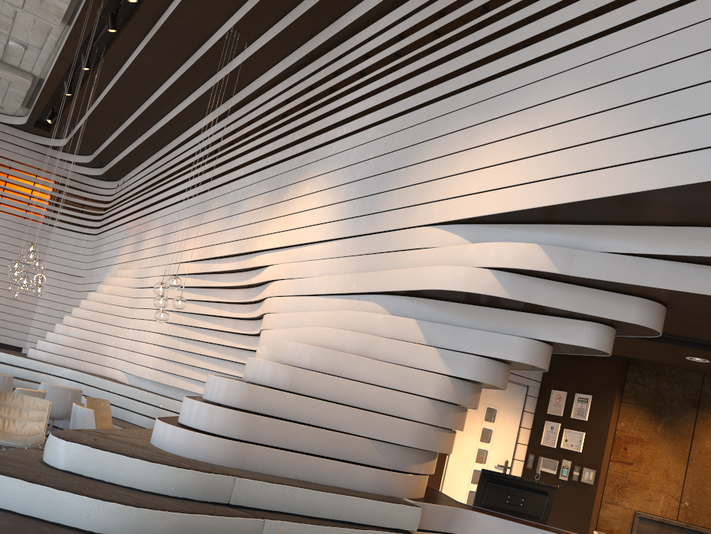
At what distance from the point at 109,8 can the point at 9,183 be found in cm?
966

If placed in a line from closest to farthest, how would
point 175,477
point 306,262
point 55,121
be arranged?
point 175,477, point 306,262, point 55,121

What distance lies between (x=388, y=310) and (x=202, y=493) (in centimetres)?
209

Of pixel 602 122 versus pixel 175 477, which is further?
pixel 602 122

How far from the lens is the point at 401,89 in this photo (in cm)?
603

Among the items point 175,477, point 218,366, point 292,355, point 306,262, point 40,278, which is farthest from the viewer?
point 40,278

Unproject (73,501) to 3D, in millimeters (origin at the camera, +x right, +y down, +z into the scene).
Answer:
(-1390, 1148, 3215)

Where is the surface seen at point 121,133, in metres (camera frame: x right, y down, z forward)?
(-4.67, -2.63, 13.83)

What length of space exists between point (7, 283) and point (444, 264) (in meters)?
14.6

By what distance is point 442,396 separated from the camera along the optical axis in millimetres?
4590

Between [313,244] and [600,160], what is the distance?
330 centimetres

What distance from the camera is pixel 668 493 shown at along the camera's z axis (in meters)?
6.33

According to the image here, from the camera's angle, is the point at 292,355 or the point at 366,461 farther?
the point at 292,355

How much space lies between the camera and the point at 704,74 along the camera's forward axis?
3495mm

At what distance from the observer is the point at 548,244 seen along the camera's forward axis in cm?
436

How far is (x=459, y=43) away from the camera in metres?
5.49

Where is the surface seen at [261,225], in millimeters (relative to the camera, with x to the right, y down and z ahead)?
(-1082, -470, 7834)

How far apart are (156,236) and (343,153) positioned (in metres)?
6.03

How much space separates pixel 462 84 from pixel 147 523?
3.81 m

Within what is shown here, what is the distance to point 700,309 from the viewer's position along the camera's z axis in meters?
4.20

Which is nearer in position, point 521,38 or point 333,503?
point 333,503

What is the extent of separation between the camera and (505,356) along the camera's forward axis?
4508mm

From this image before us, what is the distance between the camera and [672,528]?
6243mm
